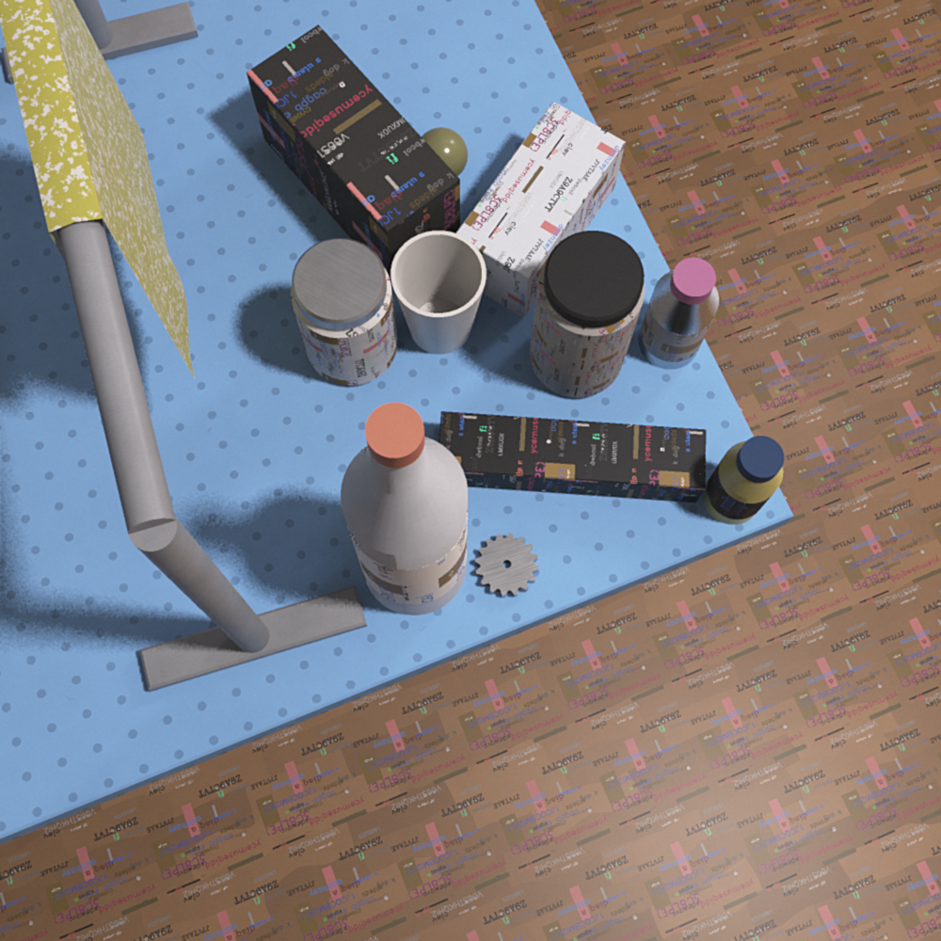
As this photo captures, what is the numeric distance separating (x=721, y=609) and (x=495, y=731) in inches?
15.03

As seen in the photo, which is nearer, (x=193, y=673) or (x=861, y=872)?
(x=193, y=673)

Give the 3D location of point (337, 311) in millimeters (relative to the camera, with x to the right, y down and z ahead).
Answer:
(-91, -109, 853)

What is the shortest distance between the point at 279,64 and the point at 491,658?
107.8 centimetres

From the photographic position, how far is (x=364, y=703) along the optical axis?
180.9 cm

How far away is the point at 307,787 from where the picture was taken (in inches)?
69.79

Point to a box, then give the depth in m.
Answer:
(541, 202), 0.932 m

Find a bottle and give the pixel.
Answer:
[406, 513]

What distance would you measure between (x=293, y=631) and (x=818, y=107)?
5.228 ft

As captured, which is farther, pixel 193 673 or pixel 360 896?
pixel 360 896

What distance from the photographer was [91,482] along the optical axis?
937 millimetres

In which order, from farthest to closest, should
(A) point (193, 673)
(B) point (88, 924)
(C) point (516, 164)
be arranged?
(B) point (88, 924) > (C) point (516, 164) > (A) point (193, 673)

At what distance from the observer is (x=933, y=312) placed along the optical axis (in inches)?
78.79

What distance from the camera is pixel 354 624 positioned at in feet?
2.934

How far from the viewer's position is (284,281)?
3.241 ft

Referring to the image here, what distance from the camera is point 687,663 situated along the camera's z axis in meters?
1.829

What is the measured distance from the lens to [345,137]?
0.921m

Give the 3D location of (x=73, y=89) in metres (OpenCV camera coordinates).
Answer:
(-0.213, -0.204, 0.669)

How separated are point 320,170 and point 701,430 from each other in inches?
13.63
